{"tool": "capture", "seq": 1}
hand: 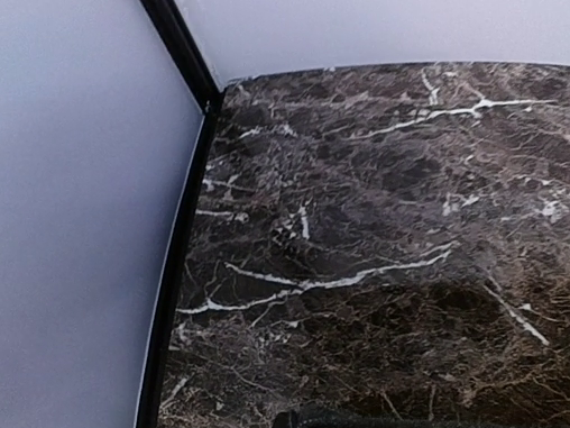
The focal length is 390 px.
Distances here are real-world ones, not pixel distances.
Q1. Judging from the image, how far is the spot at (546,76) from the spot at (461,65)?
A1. 12.7 cm

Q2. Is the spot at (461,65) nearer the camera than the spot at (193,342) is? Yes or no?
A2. No

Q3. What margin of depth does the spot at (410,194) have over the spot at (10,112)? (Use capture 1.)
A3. 14.2 cm

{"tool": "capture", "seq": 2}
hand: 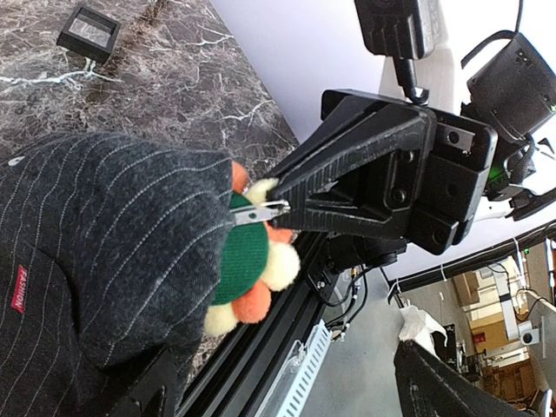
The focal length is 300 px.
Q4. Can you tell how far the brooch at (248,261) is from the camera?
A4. 9.5 cm

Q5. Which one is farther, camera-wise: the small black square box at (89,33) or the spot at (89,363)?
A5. The small black square box at (89,33)

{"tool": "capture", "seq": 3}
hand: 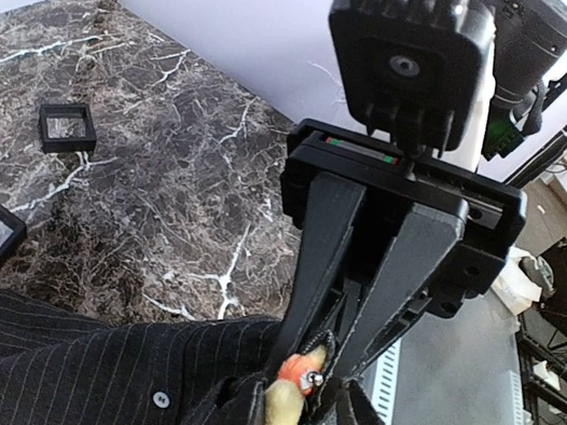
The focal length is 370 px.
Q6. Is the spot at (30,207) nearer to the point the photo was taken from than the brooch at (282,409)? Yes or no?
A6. No

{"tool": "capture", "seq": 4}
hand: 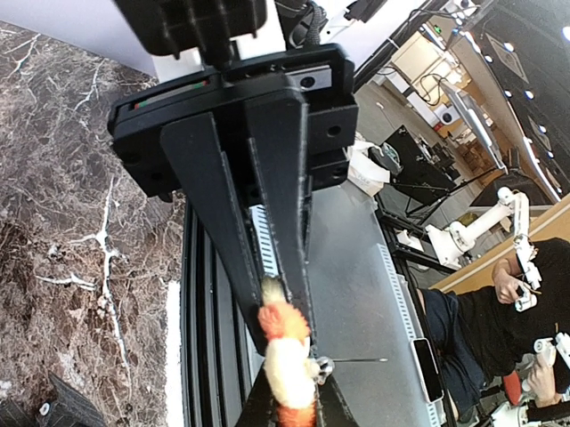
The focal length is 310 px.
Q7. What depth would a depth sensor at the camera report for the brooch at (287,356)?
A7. 6.9 cm

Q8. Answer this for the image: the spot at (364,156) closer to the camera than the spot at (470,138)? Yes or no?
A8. Yes

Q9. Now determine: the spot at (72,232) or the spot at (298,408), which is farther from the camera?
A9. The spot at (72,232)

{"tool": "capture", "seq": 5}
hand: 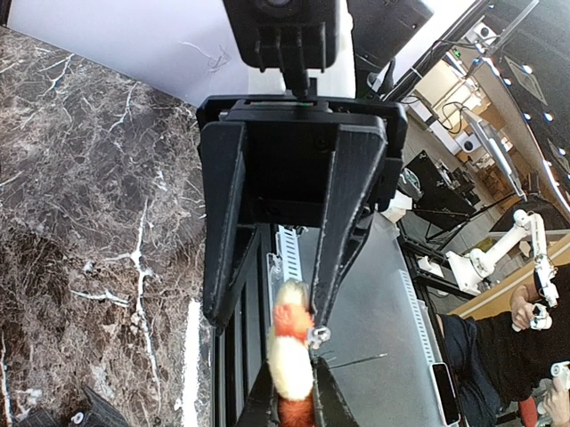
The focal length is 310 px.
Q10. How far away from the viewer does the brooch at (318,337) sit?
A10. 8.3 cm

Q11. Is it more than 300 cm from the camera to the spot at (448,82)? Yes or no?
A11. Yes

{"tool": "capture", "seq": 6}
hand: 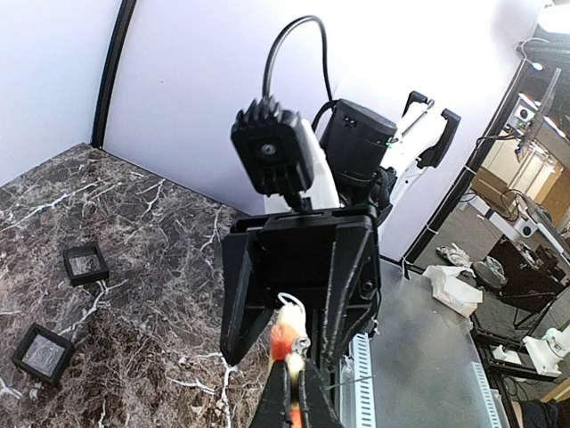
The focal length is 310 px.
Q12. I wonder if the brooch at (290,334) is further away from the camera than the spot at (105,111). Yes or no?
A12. No

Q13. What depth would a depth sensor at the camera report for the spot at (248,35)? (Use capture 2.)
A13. 63.0 cm

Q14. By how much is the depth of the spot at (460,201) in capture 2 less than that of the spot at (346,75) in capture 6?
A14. 53.7 cm

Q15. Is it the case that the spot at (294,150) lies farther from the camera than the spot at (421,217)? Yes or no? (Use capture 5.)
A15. No

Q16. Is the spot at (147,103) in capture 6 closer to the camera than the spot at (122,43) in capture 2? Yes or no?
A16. No

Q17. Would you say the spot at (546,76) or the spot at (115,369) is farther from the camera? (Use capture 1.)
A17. The spot at (546,76)

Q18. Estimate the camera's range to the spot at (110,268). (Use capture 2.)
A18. 7.7 cm

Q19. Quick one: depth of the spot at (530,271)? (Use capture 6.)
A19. 247.8 cm

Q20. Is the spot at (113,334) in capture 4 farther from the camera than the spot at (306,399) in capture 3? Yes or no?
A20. Yes

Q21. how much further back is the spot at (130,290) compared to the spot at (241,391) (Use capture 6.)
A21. 6.6 cm

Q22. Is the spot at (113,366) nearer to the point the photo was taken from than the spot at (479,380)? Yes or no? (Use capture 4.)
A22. Yes

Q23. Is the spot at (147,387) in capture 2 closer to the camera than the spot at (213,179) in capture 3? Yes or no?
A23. Yes

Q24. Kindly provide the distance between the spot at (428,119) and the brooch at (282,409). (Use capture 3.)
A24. 8.6 cm

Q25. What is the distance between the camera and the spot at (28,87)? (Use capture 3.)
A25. 41.3 cm

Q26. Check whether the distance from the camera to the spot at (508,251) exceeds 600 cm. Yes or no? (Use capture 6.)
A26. No

